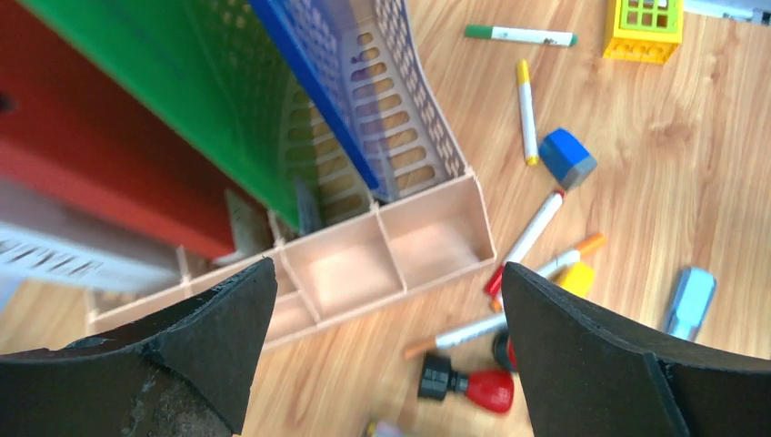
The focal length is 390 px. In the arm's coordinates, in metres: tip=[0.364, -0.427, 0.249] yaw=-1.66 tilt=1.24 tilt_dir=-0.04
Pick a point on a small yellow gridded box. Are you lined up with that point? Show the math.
Small yellow gridded box: at (644, 25)
Going straight down, the gripper lands at: (426, 325)
Gap right in the picture ≈ 0.233 m
Gap up in the picture ≈ 0.293 m
Picture right, in the arm's axes = (cos(yaw), sin(yaw)) = (cos(-1.66), sin(-1.66)) = (-0.089, -0.996)
Picture up, in the arm's axes = (-sin(yaw), cos(yaw)) = (0.996, -0.089)
Move = gap right × picture right + gap up × picture up = 0.233 × (-0.089, -0.996) + 0.293 × (0.996, -0.089) = (0.271, -0.258) m
Goal = tip + move = (0.364, -0.427) + (0.271, -0.258) = (0.635, -0.685) m
Length of the move = √(0.271² + (-0.258)²) = 0.374 m
Lined up (within 0.02 m)? 0.374 ≥ 0.02, so no
